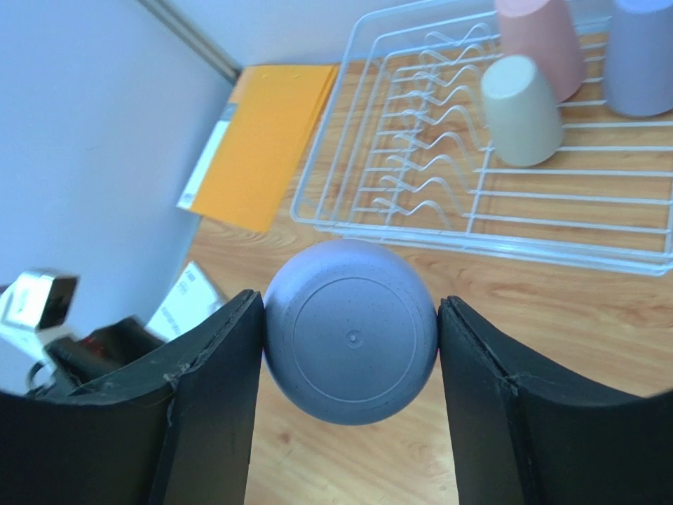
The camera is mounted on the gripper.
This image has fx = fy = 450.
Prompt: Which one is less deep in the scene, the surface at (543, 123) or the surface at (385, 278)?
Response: The surface at (385, 278)

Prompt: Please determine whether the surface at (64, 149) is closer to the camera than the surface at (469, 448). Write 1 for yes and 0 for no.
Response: 0

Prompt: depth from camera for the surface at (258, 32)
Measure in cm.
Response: ~80.6 cm

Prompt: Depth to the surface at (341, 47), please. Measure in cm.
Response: ~76.7 cm

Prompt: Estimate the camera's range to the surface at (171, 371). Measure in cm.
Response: ~8.4 cm

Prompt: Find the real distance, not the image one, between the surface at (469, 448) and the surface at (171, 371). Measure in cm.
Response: ~6.7 cm

